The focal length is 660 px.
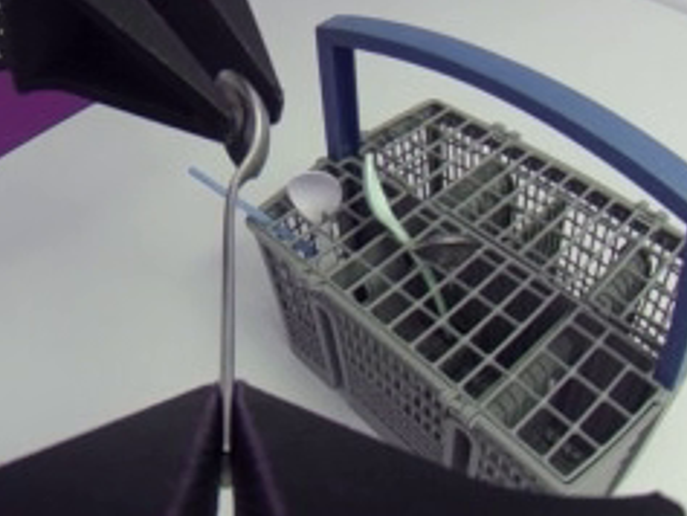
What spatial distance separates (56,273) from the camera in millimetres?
513

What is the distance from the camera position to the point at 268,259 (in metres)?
0.362

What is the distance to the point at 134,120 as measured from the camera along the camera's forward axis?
2.155ft

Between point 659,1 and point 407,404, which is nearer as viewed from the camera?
point 407,404

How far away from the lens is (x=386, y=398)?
1.103 ft

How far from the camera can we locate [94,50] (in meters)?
0.199

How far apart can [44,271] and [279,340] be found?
227mm

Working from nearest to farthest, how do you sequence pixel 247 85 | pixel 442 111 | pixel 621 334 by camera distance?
pixel 247 85 → pixel 621 334 → pixel 442 111

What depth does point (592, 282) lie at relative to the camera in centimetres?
29.5

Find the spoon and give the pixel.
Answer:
[233, 259]

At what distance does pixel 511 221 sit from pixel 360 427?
150 millimetres

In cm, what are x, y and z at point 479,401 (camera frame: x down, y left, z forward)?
(5.7, -5.6, 25.8)

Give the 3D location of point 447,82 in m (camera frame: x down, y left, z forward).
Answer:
(-0.170, -0.106, 0.627)

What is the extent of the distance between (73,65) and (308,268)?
0.154m

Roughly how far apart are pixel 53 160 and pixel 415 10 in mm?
449

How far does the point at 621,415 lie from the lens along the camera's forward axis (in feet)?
0.793

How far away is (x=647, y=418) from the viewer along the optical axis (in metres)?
0.241

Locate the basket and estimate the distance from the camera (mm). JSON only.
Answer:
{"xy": [494, 305], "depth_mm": 287}

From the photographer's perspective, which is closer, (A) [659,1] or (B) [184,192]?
(B) [184,192]
